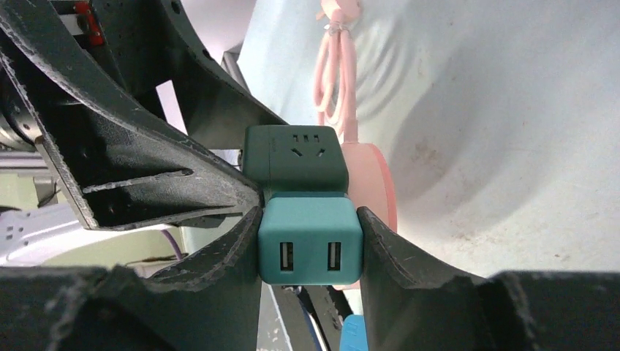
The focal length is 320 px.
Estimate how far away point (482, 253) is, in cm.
20.5
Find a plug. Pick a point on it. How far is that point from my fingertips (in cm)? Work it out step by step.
Where the fingertips would meet: pixel (311, 213), depth ≈ 14.9 cm
Plug: pixel (293, 159), depth ≈ 16.1 cm
Forward = object depth − fingertip depth = 16.1 − 14.9 = 1.2 cm
Right of the fingertips ≈ -0.9 cm
Down from the fingertips ≈ -2.6 cm
Total distance = √(forward² + right² + down²) = √(1.2² + (-0.9)² + (-2.6)²) = 3.0 cm
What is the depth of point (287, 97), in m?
0.41
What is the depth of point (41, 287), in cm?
3.4
